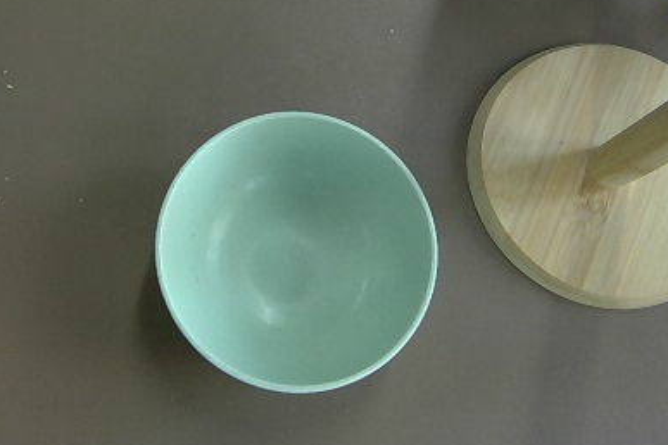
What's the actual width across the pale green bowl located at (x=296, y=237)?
About 5.2in.
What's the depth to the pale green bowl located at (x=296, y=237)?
About 16.8in.
